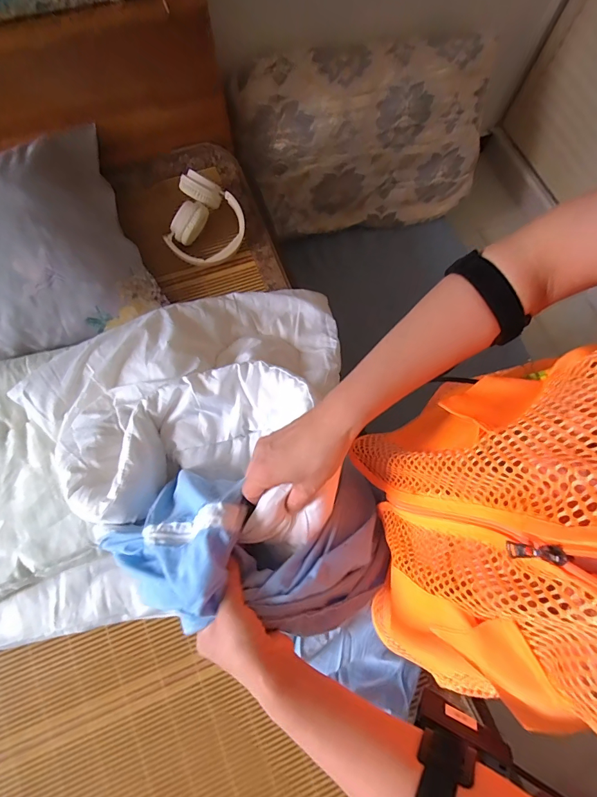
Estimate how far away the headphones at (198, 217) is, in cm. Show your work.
Edge pixels: (215, 182), (192, 265)
Actual size: about 17.9 cm
Apparent size = sqrt((215 - 192)^2 + (265 - 182)^2) = 86 px
Focal length: about 390 px
Distance = focal length * actual size / apparent size = 390 * 17.9 / 86 = 81.2 cm
